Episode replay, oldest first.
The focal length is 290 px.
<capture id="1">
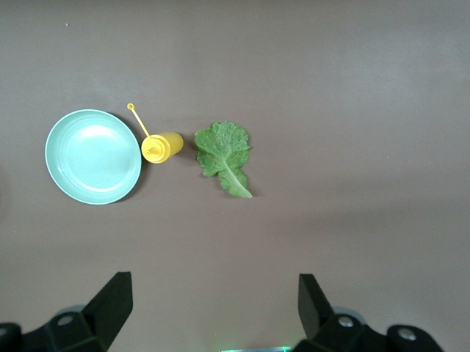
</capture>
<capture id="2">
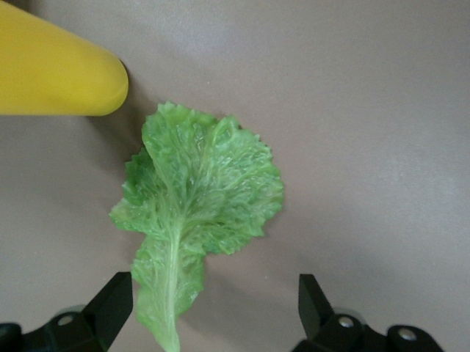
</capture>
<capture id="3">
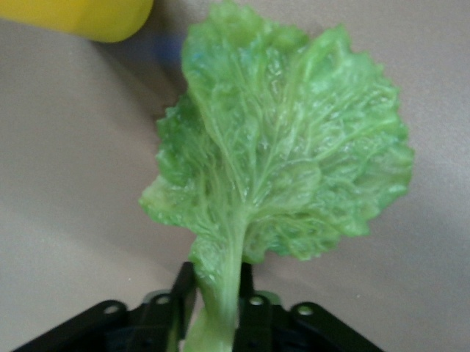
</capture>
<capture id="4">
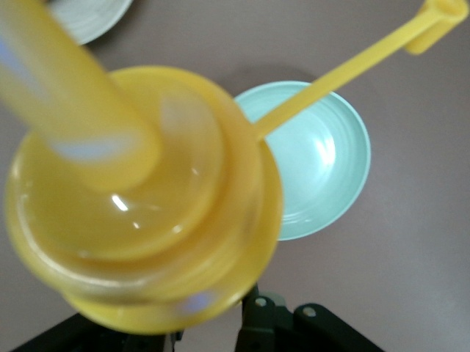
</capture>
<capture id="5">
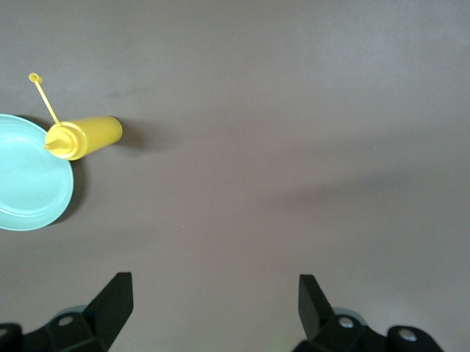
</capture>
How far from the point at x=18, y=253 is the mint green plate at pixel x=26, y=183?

~14.4 centimetres.

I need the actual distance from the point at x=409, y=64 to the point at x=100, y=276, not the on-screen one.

~68.3 centimetres.

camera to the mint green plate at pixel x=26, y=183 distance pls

~48.8 centimetres.

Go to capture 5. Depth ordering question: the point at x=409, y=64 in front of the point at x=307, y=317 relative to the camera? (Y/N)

N.

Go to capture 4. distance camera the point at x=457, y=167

~36.5 centimetres.

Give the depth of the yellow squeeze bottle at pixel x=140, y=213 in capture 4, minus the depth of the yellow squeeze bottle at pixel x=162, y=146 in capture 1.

-38.5 centimetres.

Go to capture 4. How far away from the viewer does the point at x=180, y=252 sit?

~7.5 centimetres.

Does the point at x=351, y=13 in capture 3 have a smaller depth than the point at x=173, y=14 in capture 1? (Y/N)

Y.

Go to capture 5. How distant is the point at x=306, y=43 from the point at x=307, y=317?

~44.4 centimetres.

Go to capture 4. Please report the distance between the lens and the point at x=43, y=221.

~7.0 centimetres.

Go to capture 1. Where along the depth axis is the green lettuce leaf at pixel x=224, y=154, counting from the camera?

~58.9 centimetres.

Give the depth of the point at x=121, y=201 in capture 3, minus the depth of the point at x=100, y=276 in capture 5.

-38.7 centimetres.

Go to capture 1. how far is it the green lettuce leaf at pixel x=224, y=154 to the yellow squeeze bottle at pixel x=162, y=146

~16.1 centimetres.

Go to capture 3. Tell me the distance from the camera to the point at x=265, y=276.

~16.1 centimetres.

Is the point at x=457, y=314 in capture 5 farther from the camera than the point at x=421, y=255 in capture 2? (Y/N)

Y.

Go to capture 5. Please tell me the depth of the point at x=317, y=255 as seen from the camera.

~56.2 centimetres.

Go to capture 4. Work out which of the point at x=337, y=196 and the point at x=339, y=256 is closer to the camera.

The point at x=337, y=196.

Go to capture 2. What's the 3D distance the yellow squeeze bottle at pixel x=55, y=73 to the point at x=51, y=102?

~1.7 centimetres.

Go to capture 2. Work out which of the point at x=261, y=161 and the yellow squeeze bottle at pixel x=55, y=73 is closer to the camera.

The yellow squeeze bottle at pixel x=55, y=73.

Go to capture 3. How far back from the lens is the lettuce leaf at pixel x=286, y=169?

~11.3 centimetres.

